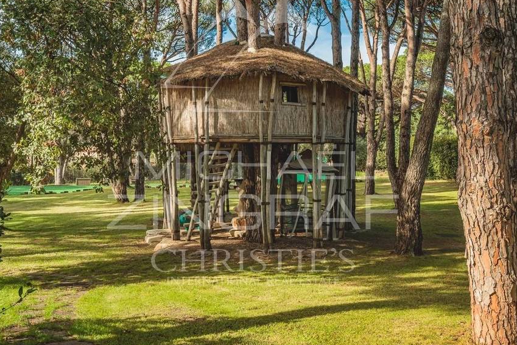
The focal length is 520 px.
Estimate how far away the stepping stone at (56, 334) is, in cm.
789.5
